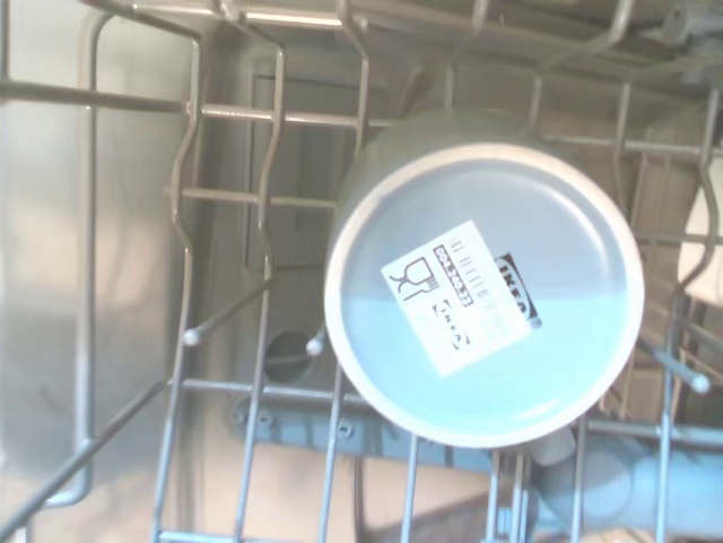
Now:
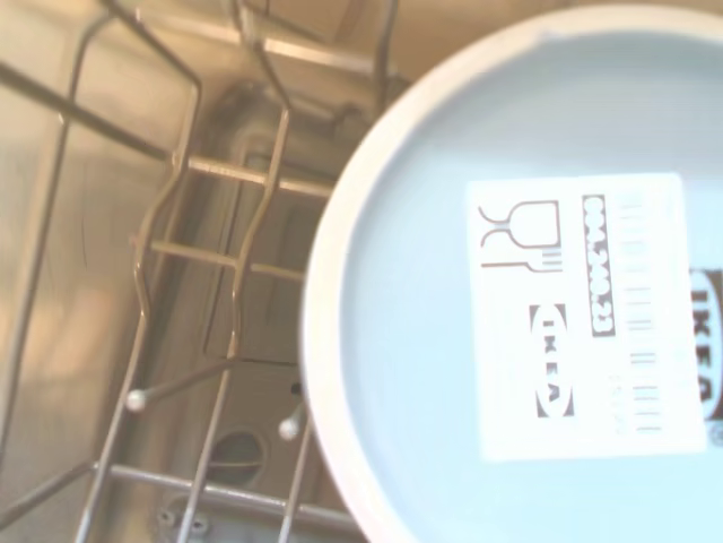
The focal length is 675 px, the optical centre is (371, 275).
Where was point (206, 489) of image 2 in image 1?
[264, 392]
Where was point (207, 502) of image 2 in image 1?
[268, 400]
